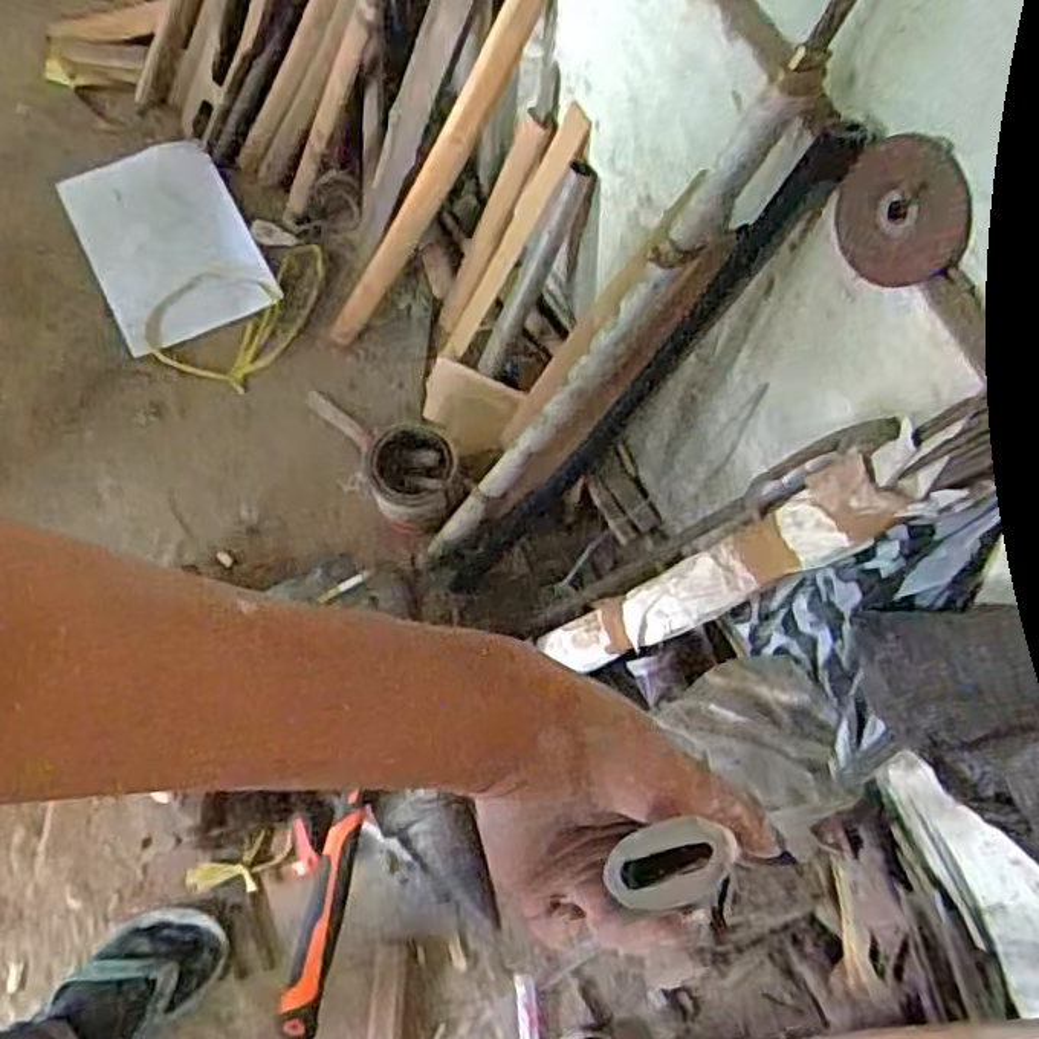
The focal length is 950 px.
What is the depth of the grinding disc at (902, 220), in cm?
66.2
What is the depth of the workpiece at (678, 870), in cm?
31.1
